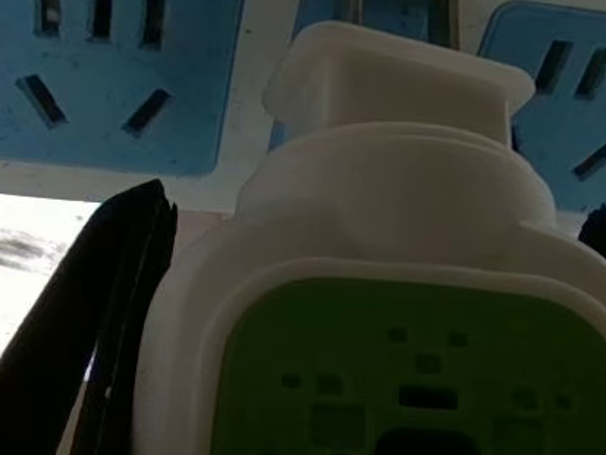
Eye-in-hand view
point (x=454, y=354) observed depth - 3.1in
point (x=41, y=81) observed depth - 5.2in
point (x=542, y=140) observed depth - 5.6in
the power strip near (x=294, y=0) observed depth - 4.8in
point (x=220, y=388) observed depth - 3.0in
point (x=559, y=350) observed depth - 3.2in
